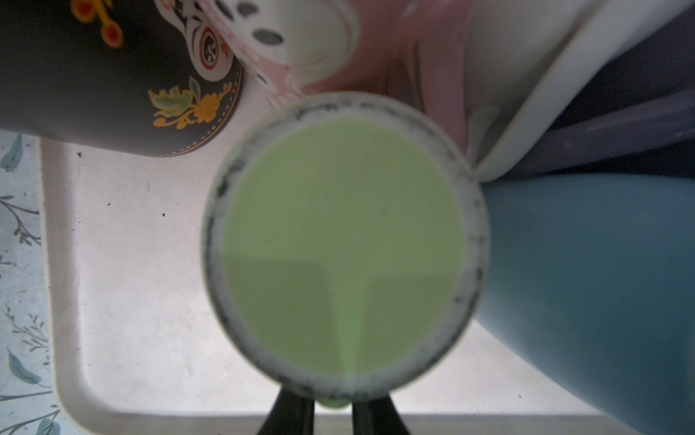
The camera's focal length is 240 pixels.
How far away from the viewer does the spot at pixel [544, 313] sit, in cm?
Somewhere near 7.9 cm.

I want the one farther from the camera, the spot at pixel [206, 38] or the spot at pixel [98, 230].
The spot at pixel [98, 230].

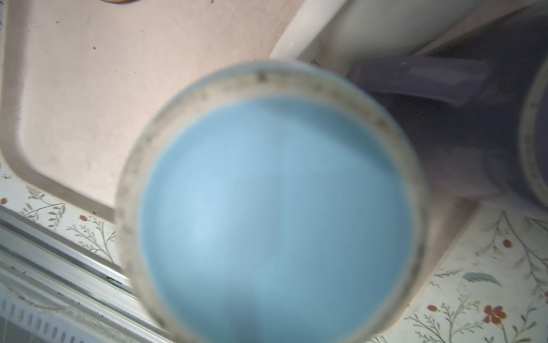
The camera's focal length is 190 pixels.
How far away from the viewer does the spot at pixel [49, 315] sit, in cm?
Somewhere near 21.7 cm.

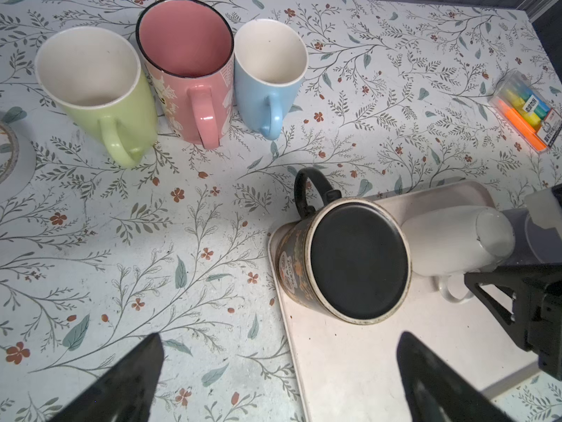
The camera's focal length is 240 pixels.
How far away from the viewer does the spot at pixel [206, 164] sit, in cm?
Somewhere near 31.6 cm.

